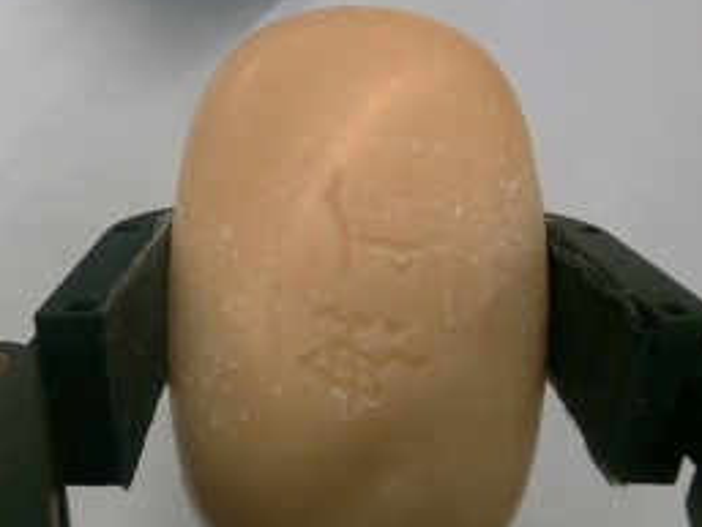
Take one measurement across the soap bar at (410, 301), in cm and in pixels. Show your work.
Physical span ~ 5.7 cm
Edge pixels: (170, 301), (544, 301)
Apparent span = 544 - 170 = 374 px
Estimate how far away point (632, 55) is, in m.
0.209
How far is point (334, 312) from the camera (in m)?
0.080
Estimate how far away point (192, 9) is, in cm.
21.0
